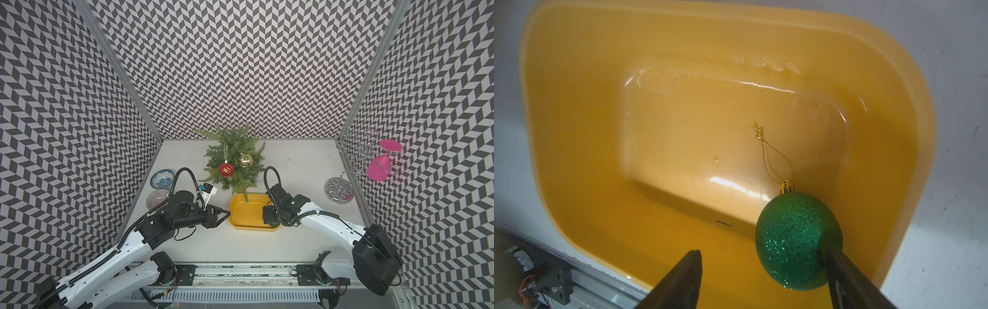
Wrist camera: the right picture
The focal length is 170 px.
**Question:** The gripper needs to line up with the shallow yellow plastic tray at [574, 107]; what side-to-side move does that take, in inches? Just the number. Positive means left.
**Answer:** +5.8

**Question:** Relative to my fingertips, how far to the side is the glittery green bauble at [798, 241], in inches? Just the number. Use signs: + is left.
**Answer:** -0.9

**Question:** After a 7.1 inches push forward along its pointing axis, is the end effector still shy of the shallow yellow plastic tray at [574, 107]?
**Answer:** no

**Question:** Which direction, up or down in its own view, must the hand go to point right at the shallow yellow plastic tray at [574, 107]?
**Answer:** up

